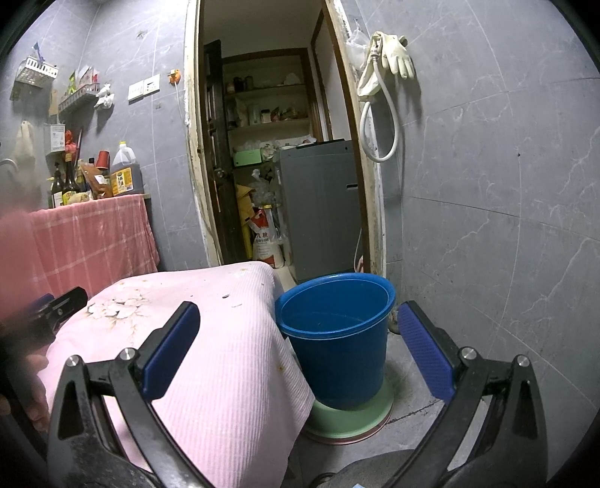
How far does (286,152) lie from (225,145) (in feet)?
2.21

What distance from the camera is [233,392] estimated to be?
0.648 feet

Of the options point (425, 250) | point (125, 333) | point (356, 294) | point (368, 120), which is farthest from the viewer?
point (368, 120)

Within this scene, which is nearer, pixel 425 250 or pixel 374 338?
pixel 374 338

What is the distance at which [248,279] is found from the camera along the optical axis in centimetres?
43.3

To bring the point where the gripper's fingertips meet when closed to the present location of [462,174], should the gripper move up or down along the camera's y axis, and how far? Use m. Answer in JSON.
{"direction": "up", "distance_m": 0.222}

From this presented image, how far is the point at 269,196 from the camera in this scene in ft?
6.25

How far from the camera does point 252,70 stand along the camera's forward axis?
186.3 centimetres

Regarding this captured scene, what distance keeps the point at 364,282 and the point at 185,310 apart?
52.6cm

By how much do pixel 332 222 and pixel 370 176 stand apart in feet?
1.48

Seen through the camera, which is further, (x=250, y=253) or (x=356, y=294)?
(x=250, y=253)

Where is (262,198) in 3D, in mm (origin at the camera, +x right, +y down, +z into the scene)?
(-276, -333, 1911)

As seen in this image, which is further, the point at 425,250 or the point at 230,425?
the point at 425,250

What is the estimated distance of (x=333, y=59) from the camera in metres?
1.34

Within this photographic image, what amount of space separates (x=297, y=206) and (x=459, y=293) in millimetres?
931

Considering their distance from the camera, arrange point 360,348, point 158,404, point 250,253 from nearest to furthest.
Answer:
point 158,404
point 360,348
point 250,253

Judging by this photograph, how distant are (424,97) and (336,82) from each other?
1.11m

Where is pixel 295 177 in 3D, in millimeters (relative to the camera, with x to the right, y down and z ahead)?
(-1, -334, 1242)

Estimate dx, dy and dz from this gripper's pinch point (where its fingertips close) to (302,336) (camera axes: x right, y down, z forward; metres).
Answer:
(0.012, 0.138, 0.254)

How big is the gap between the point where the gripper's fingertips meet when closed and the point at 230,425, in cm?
15.9

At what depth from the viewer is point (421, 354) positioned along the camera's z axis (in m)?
0.08

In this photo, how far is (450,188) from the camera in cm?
59.9

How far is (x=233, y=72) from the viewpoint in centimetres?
184.2

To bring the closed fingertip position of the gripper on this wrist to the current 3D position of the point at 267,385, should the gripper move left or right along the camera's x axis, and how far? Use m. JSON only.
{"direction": "left", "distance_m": 0.034}

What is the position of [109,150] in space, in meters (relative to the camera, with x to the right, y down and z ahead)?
(-0.862, -0.404, 0.748)

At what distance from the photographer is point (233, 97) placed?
188.5 cm

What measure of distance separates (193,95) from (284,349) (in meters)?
0.98
